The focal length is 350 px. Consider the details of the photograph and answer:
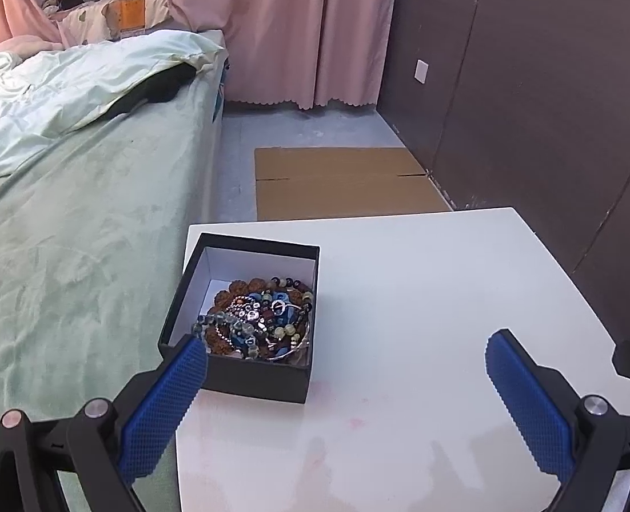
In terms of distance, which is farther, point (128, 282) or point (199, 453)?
point (128, 282)

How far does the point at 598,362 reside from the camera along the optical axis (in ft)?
0.900

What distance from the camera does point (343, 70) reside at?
1584mm

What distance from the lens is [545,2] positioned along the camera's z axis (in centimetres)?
58.9

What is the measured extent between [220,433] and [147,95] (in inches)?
27.55

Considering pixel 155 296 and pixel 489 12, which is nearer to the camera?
pixel 155 296

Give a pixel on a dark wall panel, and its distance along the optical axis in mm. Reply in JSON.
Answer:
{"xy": [575, 41], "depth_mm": 545}

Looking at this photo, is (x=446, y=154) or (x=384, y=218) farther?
(x=446, y=154)

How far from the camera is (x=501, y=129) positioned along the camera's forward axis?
89.7 cm

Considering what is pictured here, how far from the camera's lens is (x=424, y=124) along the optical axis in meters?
1.349

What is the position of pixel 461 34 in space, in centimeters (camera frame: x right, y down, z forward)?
(50.5, -78.2, 98.0)

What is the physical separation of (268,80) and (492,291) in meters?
1.577

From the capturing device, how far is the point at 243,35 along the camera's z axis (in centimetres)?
138.3

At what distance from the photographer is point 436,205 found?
1.231 m

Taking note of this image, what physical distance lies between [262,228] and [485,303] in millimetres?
261

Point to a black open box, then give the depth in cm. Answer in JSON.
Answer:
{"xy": [255, 379], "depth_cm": 23.2}

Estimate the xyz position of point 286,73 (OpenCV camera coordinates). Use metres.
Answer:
(-0.155, -0.893, 1.565)

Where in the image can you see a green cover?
(15, 270)

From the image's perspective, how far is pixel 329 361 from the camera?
0.288 metres

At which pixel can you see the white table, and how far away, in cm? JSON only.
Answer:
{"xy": [433, 298], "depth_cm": 34.2}

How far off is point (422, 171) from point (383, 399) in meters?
1.284
